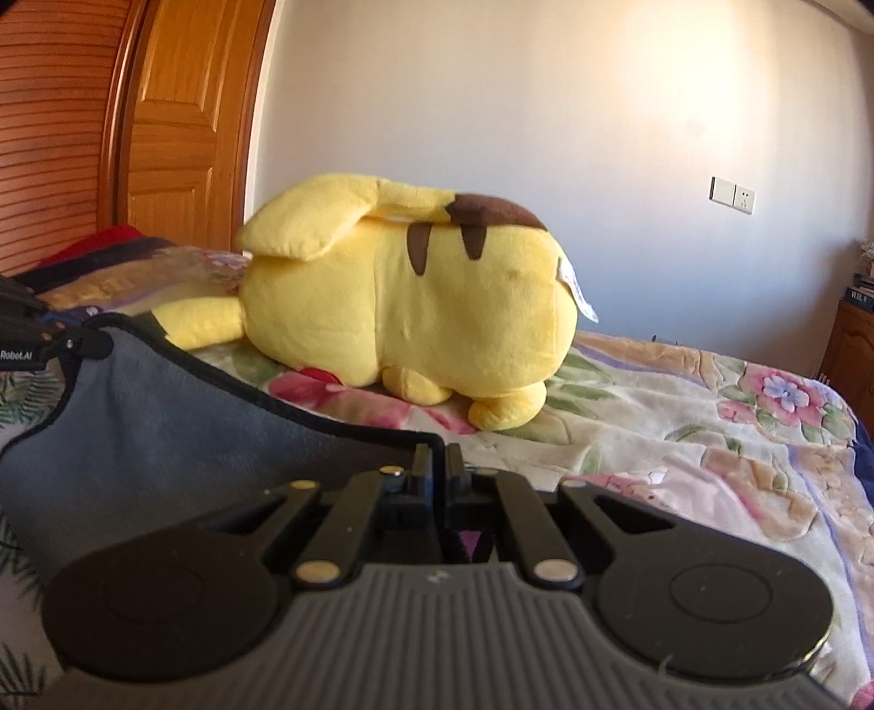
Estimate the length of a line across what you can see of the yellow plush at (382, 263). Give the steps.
Actual size: about 21.6 cm
Endpoints: (350, 385), (404, 184)
Size in the image = sqrt((404 - 350)^2 + (385 - 184)^2) = 208 px
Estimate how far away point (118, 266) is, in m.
0.56
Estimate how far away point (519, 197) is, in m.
1.26
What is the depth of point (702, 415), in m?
0.44
